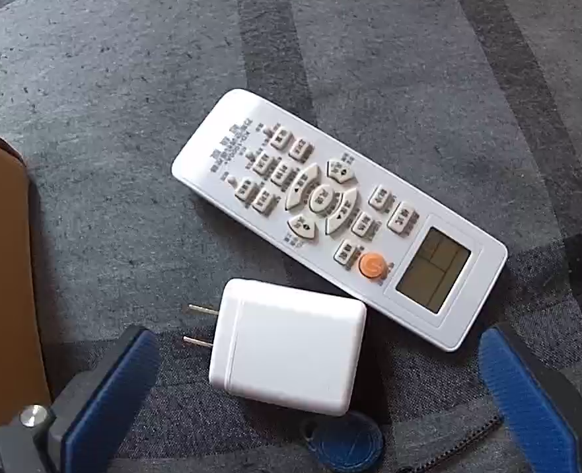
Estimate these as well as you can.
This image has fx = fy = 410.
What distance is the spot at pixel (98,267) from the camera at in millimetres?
The depth is 166 mm.
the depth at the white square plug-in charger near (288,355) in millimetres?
I'd say 132 mm.
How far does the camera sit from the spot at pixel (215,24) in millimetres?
It's about 187 mm away.
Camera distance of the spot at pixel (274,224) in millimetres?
I'd estimate 149 mm.
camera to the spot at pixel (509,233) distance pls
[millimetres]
149 mm.
